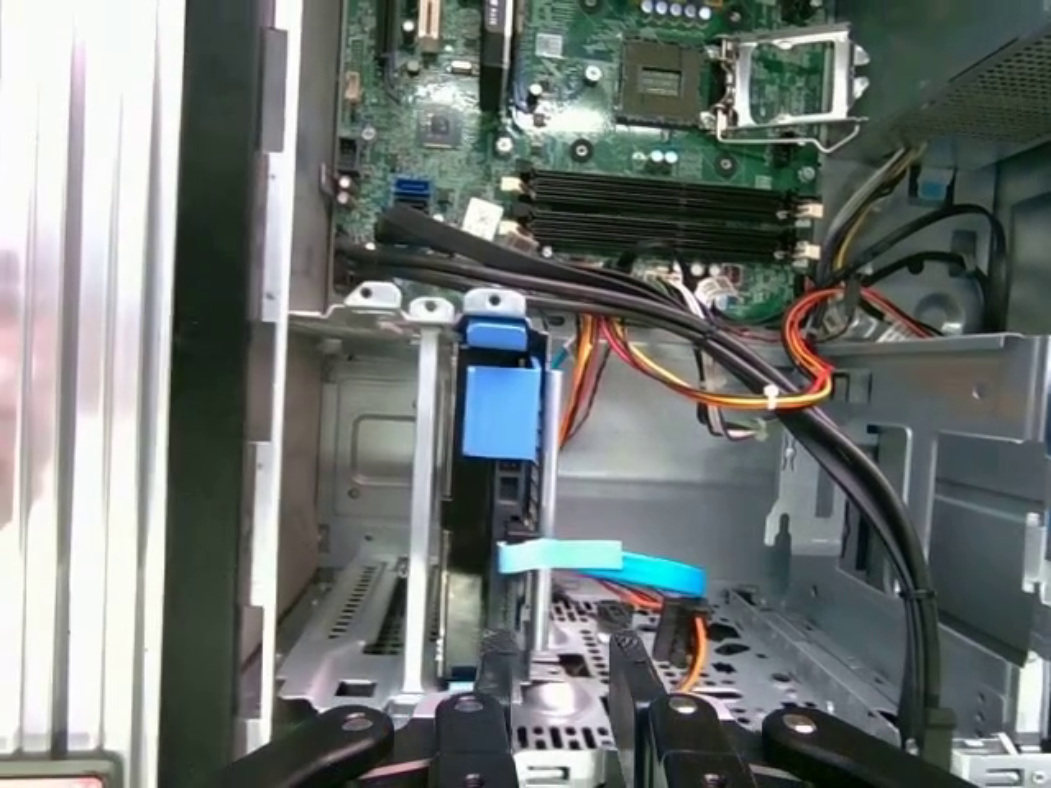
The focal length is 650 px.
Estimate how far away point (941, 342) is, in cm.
23.3
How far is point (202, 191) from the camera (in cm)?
16.2
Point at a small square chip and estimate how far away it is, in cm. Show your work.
Location: (659, 73)
Edge pixels: (656, 125), (665, 45)
Size in pixels = √((665 − 656)² + (125 − 45)²) = 81 px
Actual size ≈ 4.1 cm
Distance from the camera = focal length × actual size / size in pixels = 650 × 4.1 / 81 = 32.9 cm
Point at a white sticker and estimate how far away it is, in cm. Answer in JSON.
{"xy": [483, 214], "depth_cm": 25.6}
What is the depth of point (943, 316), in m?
0.35
